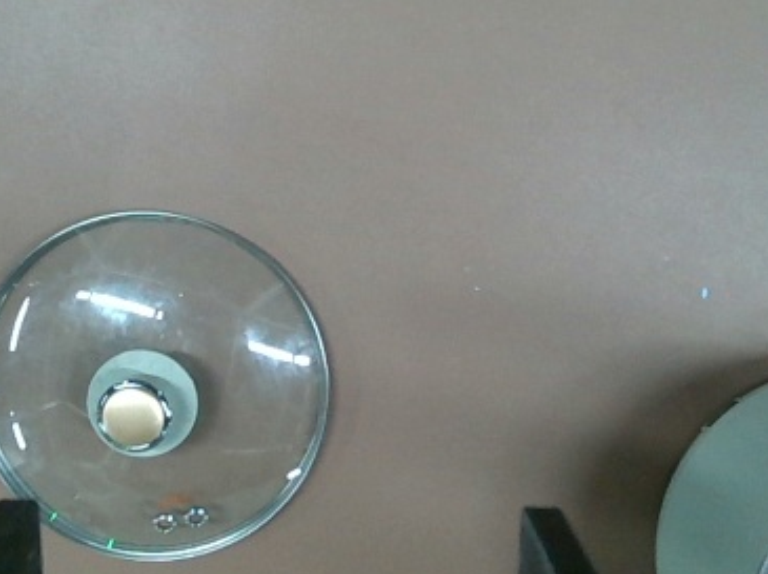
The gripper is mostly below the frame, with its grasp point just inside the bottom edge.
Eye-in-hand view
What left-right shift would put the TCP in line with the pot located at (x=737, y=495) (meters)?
0.249 m to the right
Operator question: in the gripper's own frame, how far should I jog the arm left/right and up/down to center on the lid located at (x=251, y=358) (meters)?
0.045 m to the left; 0.050 m down
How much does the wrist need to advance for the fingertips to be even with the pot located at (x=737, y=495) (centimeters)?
approx. 30.6 cm
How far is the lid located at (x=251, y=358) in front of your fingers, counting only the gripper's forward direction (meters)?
approx. 0.385 m
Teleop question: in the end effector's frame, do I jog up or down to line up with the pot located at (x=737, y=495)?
down
